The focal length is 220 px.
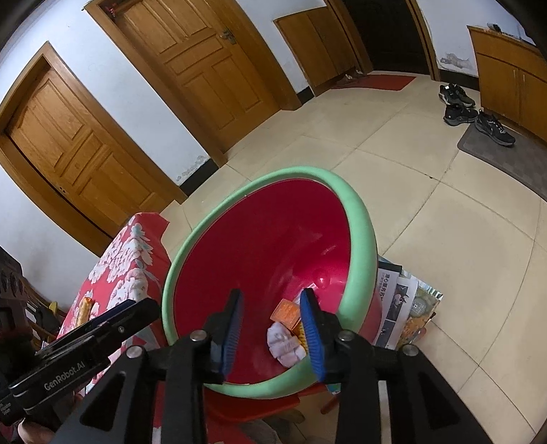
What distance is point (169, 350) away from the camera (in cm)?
6.7

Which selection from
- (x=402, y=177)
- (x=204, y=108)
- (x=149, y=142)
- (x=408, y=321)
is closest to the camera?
(x=408, y=321)

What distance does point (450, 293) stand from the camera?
0.46 metres

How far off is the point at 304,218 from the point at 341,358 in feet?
0.78

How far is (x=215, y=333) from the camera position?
7.9 cm

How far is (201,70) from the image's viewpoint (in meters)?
1.49

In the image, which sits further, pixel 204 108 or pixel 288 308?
pixel 204 108

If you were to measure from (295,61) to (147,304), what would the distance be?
2.17m

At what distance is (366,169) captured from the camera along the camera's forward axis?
0.95 metres

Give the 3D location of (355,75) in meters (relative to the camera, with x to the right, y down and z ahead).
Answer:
(0.830, -1.517, 1.770)

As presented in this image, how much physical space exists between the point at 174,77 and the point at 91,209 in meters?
1.39

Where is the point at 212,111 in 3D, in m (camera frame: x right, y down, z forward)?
(-0.534, -0.988, 1.720)

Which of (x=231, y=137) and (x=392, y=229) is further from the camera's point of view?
(x=231, y=137)

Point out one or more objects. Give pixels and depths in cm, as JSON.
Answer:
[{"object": "orange packet", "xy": [286, 312], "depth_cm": 33.7}, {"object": "white cloth wad", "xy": [286, 345], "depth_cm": 29.3}]

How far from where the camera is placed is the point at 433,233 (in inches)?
23.85

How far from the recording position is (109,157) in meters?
1.42

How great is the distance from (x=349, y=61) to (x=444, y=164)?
71.59 inches

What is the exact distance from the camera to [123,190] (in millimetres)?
1616
